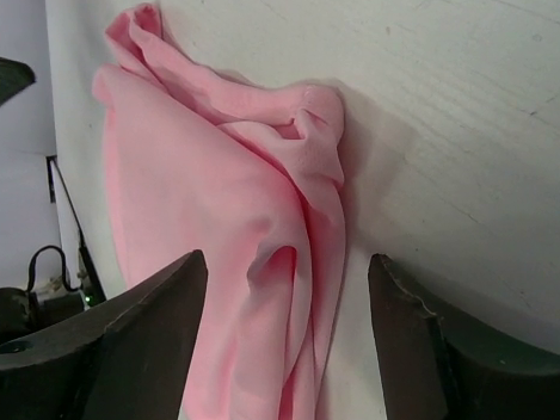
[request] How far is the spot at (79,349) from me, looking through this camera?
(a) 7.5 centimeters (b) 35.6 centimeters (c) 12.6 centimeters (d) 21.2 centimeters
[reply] a
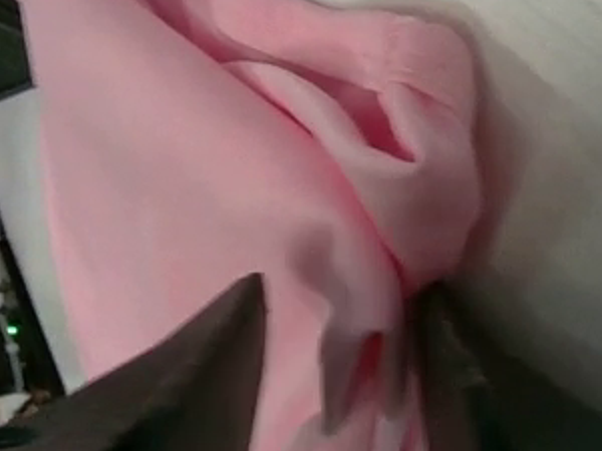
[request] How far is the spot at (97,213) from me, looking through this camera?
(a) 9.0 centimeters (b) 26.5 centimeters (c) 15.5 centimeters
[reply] b
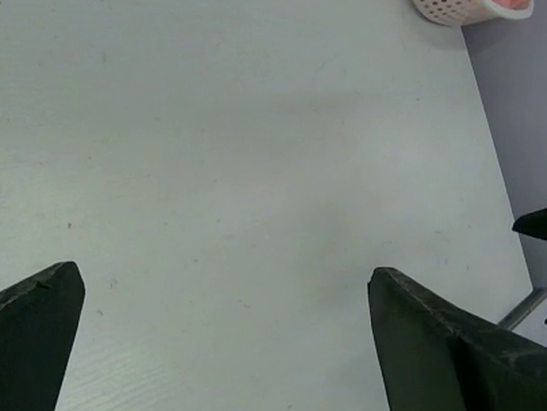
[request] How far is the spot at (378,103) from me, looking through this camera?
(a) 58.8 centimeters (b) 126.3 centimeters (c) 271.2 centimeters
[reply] a
